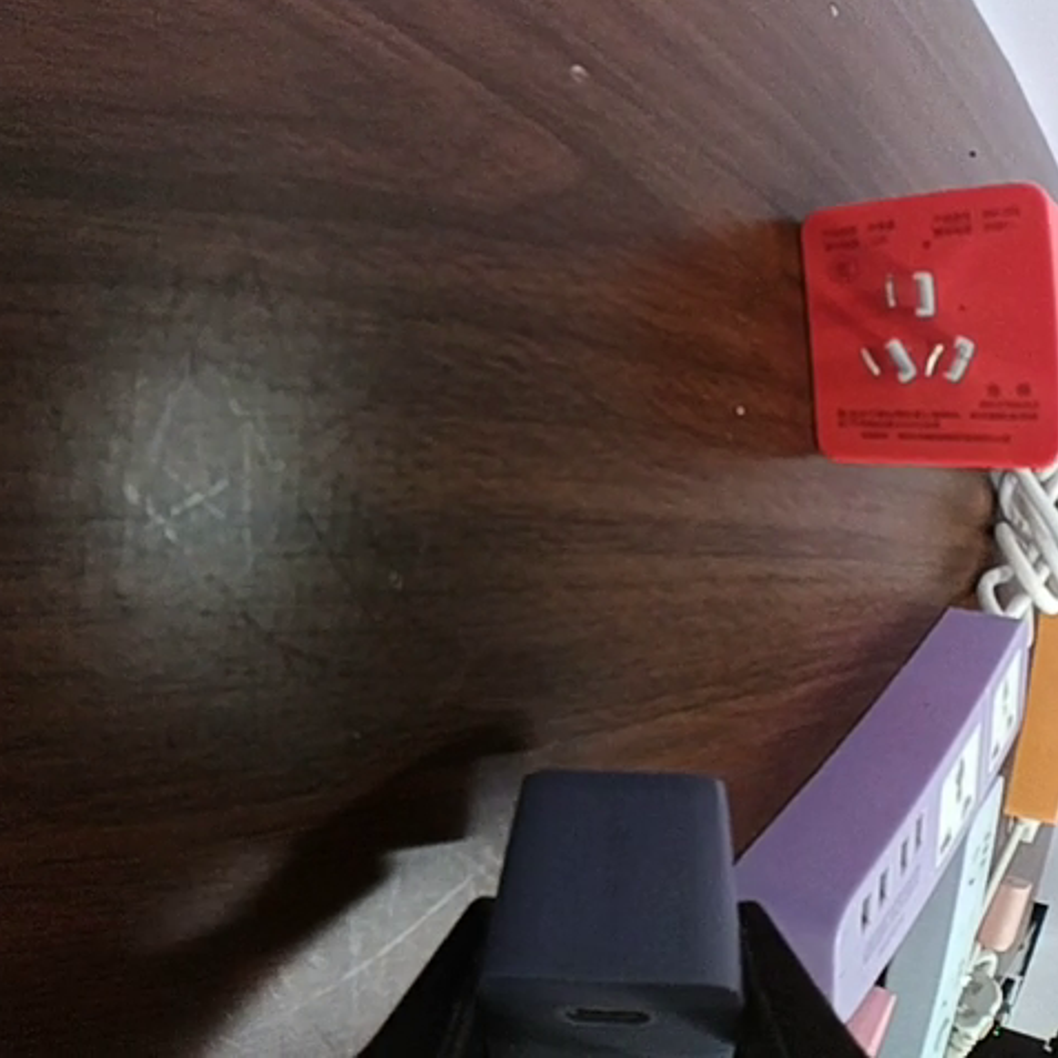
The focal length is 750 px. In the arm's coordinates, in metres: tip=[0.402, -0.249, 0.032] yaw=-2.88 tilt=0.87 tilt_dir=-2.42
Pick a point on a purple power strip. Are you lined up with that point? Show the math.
Purple power strip: pixel (850, 859)
Where the gripper would land if it went straight down: (492, 867)
Offset right in the picture ≈ 0.083 m
Offset up in the picture ≈ -0.024 m
Picture right, in the arm's axes = (cos(yaw), sin(yaw)) = (cos(-2.88), sin(-2.88)) = (-0.966, -0.259)
Picture up, in the arm's axes = (-sin(yaw), cos(yaw)) = (0.259, -0.966)
Move = offset right * picture right + offset up * picture up = 0.083 * (-0.966, -0.259) + (-0.024) * (0.259, -0.966) = (-0.086, 0.002) m
Target = tip + move = (0.402, -0.249) + (-0.086, 0.002) = (0.316, -0.247) m
Distance to move = sqrt((-0.086)^2 + 0.002^2) = 0.086 m
Lined up (within 0.02 m)? 0.086 >= 0.02, so no
